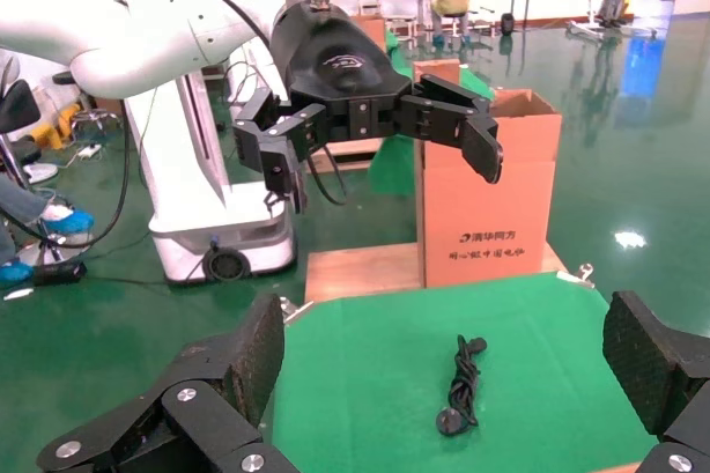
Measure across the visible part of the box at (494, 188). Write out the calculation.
True size ~ 40.6 cm
Opposite edges: (416, 188), (552, 188)
Size in the image = 552 - 416 = 136 px
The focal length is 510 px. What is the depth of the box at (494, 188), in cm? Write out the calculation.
Depth = focal length * true size / size in the image = 510 * 40.6 / 136 = 152.2 cm
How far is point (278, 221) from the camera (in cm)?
211.5
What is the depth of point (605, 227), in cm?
222.8
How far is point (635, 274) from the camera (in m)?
1.93
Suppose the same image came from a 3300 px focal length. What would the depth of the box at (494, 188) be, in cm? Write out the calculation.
Depth = focal length * true size / size in the image = 3300 * 40.6 / 136 = 985.1 cm
